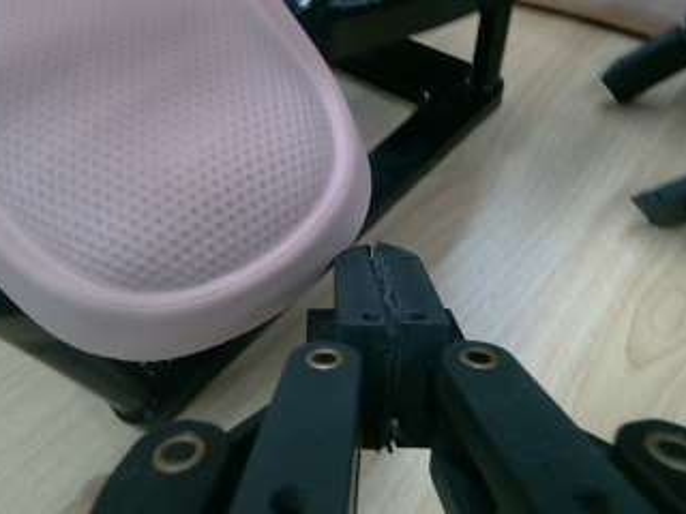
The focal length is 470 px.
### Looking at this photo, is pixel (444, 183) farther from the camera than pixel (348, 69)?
No.

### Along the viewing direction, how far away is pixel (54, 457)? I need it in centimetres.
Estimated at 18.8cm.

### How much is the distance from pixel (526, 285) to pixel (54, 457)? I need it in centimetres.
About 21.6cm.

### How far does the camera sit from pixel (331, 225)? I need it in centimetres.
Close to 10.9cm.

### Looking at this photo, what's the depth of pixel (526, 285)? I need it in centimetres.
The camera is 21.3cm from pixel (526, 285).

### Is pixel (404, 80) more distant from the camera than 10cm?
Yes.

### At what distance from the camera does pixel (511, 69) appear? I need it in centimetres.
Estimated at 29.8cm.

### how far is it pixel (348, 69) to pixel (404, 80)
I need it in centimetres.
My estimate is 4.3cm.

